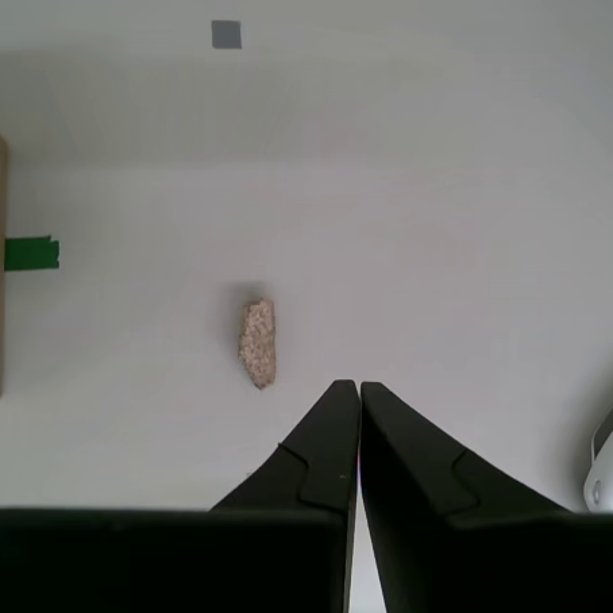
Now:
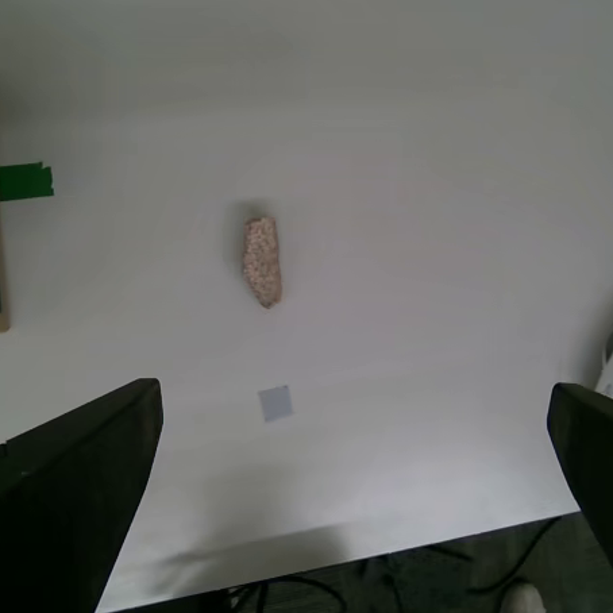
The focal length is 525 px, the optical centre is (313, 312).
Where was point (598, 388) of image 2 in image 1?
[587, 484]
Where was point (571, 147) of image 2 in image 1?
[559, 246]
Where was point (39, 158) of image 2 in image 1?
[48, 231]
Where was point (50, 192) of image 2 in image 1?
[56, 265]
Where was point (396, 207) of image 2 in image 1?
[391, 295]
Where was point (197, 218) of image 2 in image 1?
[197, 297]
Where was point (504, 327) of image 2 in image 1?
[493, 417]
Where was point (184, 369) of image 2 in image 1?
[173, 447]
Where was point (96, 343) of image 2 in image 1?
[87, 417]
